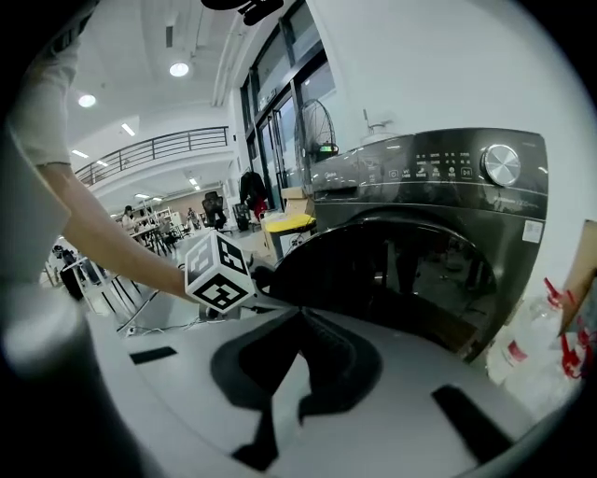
(1) Please report the distance between the lens and the point at (285, 122).
A. 2.11 m
B. 4.84 m
C. 3.19 m
Solution: A
(2) what is distance of the point at (285, 154) to the camera
A. 1.34 m
B. 2.40 m
Solution: B
(3) How far off is the point at (173, 255) from whoever took this picture?
A. 3.83 m
B. 5.50 m
C. 2.66 m
Solution: C
(4) distance from camera to the point at (350, 115)?
A. 3.66 m
B. 1.81 m
C. 0.90 m
D. 0.44 m
Solution: C
